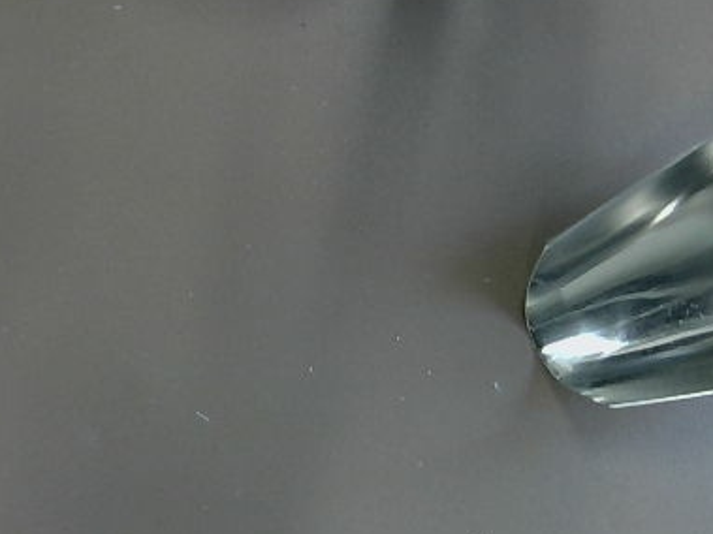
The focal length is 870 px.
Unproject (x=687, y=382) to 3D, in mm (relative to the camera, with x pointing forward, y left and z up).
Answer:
(334, -127, -45)

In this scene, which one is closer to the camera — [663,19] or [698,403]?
[698,403]

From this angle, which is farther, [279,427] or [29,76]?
[29,76]

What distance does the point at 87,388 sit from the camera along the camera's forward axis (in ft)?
1.13

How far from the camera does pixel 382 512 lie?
0.34 metres

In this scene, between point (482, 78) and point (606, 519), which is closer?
point (606, 519)

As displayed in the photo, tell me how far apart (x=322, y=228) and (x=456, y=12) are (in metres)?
0.11

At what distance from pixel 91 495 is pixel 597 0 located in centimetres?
29.3

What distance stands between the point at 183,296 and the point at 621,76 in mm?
205

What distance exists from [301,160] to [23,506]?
0.582ft

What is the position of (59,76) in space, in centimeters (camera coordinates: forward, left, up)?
(36.7, 12.4, 7.9)

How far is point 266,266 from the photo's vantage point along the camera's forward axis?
0.35 m

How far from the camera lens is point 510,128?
0.37m

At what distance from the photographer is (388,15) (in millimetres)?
376

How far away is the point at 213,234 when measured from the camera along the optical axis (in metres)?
0.36

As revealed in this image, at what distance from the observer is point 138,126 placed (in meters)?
0.36

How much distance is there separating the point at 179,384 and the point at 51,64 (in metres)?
0.14

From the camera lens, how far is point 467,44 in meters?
0.38

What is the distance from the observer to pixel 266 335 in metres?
0.35

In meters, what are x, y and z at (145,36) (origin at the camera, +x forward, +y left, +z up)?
(0.371, 0.088, 0.096)

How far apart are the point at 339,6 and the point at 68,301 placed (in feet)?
0.55
